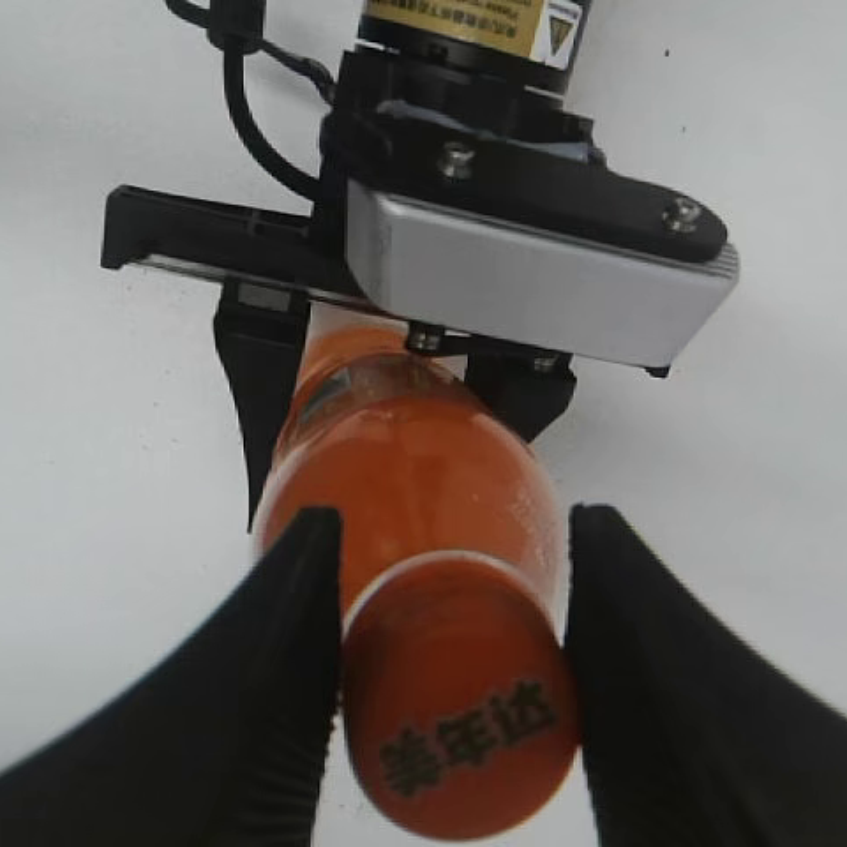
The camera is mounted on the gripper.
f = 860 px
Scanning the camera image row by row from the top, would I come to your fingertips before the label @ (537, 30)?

no

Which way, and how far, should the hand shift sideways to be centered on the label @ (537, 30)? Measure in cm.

1.9 right

